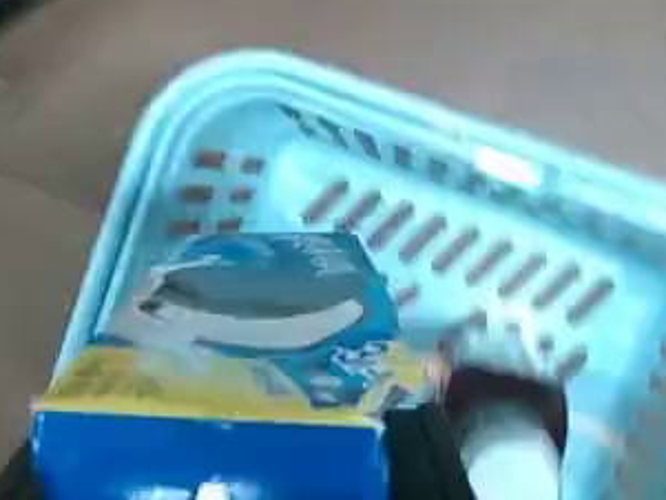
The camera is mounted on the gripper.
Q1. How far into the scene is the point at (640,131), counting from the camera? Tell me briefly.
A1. Roughly 0.528m from the viewpoint.

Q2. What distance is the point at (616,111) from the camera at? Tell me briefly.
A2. The depth is 0.528m.

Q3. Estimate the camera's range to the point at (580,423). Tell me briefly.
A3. Approximately 0.546m.

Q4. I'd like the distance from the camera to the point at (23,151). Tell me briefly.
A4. Approximately 0.573m.

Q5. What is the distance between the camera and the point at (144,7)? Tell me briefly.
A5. 0.554m, roughly.

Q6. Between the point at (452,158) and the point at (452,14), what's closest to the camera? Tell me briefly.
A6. The closer one is the point at (452,158).

